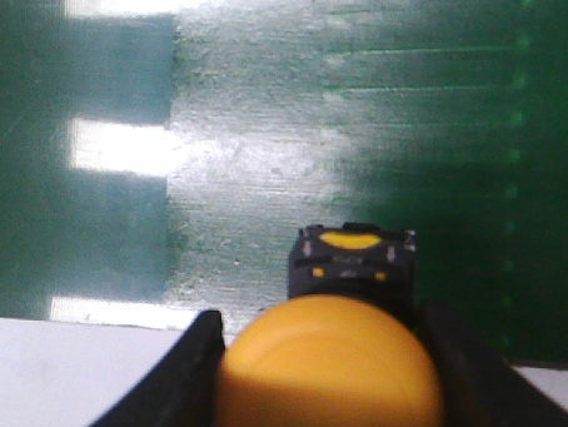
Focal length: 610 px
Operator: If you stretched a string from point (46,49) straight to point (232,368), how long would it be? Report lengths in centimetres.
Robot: About 21.3 cm.
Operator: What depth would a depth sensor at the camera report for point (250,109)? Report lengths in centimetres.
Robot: About 25.4 cm.
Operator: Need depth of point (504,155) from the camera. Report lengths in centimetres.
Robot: About 24.0 cm.
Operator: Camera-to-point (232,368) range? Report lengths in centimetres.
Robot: About 9.7 cm.
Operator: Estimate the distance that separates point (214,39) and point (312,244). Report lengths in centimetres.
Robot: About 16.5 cm.
